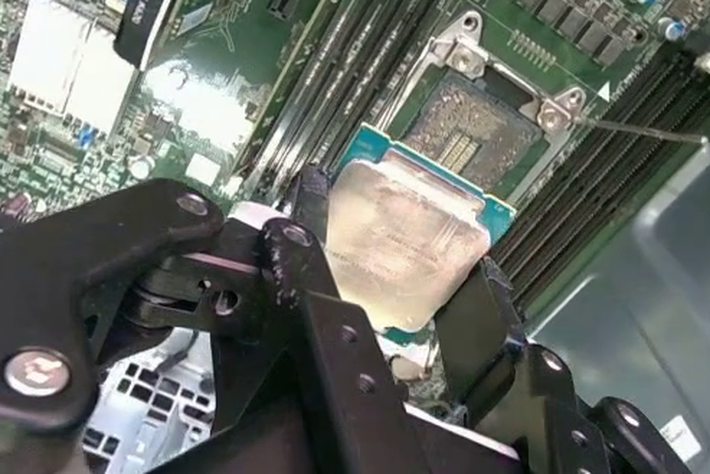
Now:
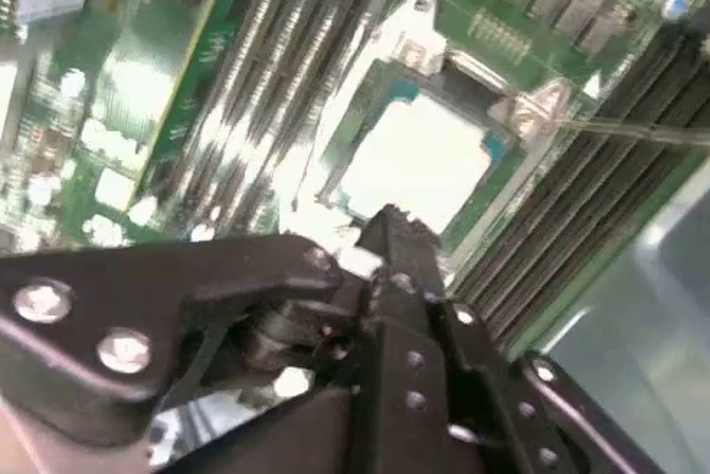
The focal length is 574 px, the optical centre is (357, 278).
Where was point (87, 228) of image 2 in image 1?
hidden
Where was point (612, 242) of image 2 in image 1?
[616, 220]
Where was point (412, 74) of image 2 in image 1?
[460, 77]
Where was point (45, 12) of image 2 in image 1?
[190, 25]
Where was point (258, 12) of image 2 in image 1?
[338, 23]
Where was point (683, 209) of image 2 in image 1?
[675, 194]
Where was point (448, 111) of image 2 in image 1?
[487, 108]
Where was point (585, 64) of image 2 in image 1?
[601, 72]
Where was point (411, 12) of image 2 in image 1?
[461, 27]
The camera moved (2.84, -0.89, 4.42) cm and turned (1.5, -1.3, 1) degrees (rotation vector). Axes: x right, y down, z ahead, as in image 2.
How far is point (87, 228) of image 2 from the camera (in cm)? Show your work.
In image 1: hidden, so can't triangulate
Depth ≈ 23.1 cm
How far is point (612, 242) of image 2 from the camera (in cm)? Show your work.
In image 1: (616, 220)
Lens distortion: small
Without the rotation = (616, 220) rotated by (-1.5, 1.3, -1) degrees = (630, 230)
Parallax in x = 630 − 612 = 18 px
Pixels from centre = 630 − 357 = 273 px
Depth = (focal length × move right − pixels from centre × move ahead) ÷ parallax = (574 × 2.84 − 273 × 4.42) ÷ 18 = (1630.16 − 1206.66) ÷ 18 = 423.5 ÷ 18 = 23.5 cm
